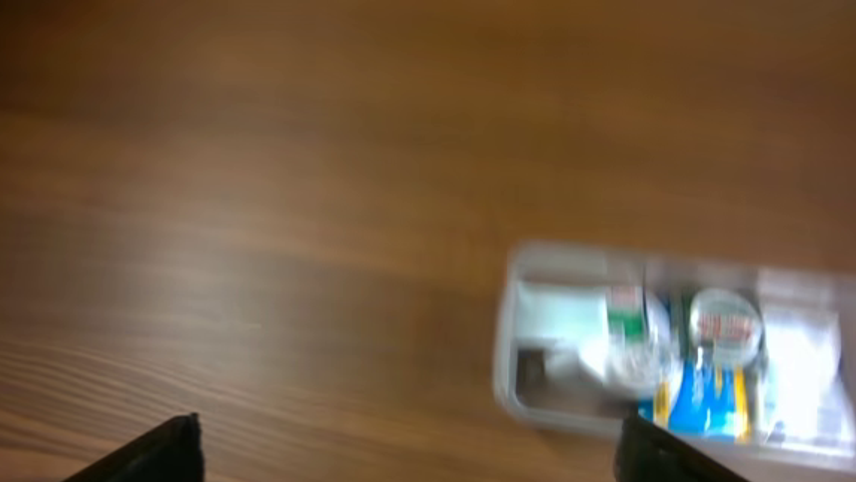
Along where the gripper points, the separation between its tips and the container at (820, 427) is 219 mm.
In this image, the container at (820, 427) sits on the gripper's right.
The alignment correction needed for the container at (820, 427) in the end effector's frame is 325 mm right and 209 mm down.
